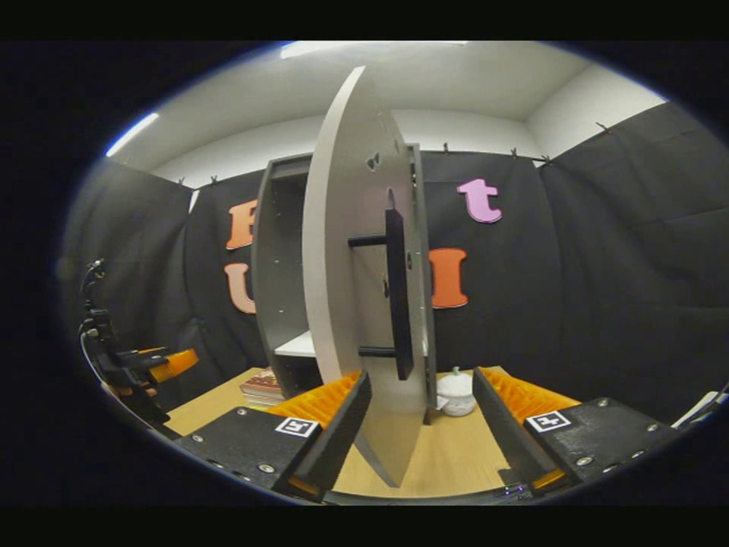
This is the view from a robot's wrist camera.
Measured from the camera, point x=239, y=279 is 1.069 m away.
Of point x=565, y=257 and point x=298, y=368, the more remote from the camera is point x=565, y=257.
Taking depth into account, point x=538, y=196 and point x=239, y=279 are 1.631 m apart.
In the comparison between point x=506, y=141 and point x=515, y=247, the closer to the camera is point x=515, y=247.
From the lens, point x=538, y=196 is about 0.869 m away.
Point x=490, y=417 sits 0.086 m from the camera.
